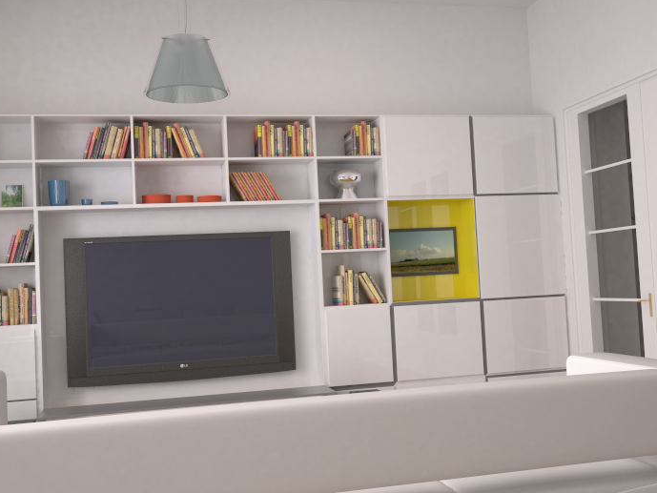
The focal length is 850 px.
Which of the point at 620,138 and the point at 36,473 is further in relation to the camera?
the point at 620,138

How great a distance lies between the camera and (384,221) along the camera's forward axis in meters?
6.55

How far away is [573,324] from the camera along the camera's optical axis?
671cm

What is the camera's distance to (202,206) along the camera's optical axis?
20.5ft

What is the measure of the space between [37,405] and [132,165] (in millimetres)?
1787

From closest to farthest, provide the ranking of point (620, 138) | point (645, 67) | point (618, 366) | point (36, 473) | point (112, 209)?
1. point (36, 473)
2. point (618, 366)
3. point (645, 67)
4. point (112, 209)
5. point (620, 138)

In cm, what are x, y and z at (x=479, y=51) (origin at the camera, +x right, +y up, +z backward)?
(129, 168, -716)

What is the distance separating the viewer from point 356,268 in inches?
266

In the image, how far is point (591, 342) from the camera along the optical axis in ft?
21.1

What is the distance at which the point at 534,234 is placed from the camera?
6.76m

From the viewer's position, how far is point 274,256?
653cm

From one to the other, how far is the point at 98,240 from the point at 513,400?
171 inches

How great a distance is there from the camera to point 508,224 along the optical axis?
265 inches

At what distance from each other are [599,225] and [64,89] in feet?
14.0

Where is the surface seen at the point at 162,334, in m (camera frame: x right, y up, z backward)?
(-1.22, -0.65, -6.32)

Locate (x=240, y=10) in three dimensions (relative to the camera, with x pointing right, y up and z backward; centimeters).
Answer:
(-70, 188, -674)

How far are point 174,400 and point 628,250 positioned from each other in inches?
147

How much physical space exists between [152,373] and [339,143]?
2.29m

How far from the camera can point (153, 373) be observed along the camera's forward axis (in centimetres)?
631

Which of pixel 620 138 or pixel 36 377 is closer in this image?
pixel 36 377

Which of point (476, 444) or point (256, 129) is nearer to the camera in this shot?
point (476, 444)

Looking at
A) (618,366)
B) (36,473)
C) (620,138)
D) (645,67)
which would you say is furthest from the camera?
(620,138)

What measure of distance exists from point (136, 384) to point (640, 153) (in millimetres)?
3972
